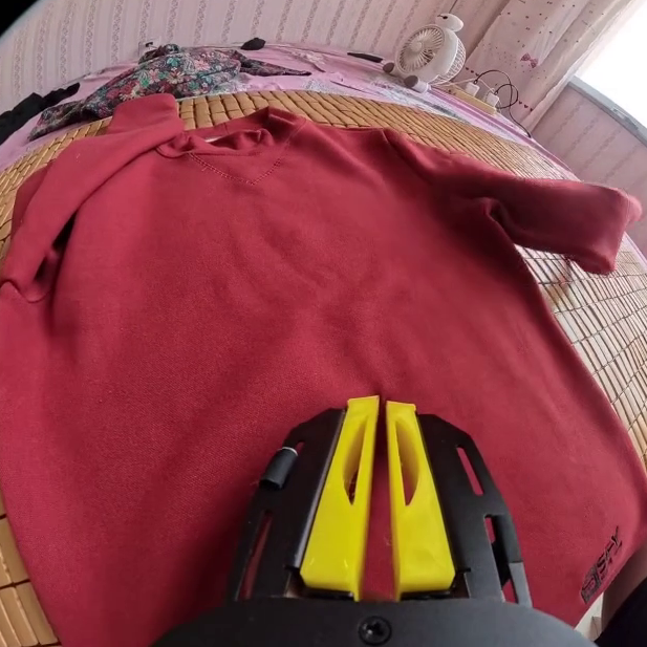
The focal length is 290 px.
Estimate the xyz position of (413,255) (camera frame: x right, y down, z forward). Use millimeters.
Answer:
(77, -63, 254)

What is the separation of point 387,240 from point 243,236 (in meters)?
0.12

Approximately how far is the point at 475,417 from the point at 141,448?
0.20 meters

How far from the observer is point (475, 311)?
0.740 ft

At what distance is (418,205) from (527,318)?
0.17m

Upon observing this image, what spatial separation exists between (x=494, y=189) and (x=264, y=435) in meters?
0.32

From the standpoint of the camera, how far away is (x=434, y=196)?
313 mm

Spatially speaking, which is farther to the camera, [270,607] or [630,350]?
[630,350]

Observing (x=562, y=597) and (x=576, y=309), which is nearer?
(x=562, y=597)

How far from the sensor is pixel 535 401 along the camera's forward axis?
0.594 ft

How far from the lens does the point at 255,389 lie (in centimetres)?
16.2

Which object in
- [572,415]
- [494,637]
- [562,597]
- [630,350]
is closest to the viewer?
[494,637]

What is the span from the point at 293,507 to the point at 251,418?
0.09m

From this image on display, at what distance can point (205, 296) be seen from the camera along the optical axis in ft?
0.64

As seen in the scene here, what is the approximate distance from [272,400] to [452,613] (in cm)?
13.7

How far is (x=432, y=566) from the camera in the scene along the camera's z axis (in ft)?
0.16

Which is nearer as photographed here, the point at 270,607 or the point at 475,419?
the point at 270,607

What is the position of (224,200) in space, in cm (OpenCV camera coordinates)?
(-9.1, -11.2, 25.8)

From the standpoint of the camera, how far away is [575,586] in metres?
0.10

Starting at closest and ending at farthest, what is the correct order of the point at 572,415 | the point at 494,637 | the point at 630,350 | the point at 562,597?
the point at 494,637
the point at 562,597
the point at 572,415
the point at 630,350

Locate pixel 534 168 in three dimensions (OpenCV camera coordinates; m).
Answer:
(0.512, -0.450, 0.609)

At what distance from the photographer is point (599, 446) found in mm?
163

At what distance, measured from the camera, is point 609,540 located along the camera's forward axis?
113 millimetres
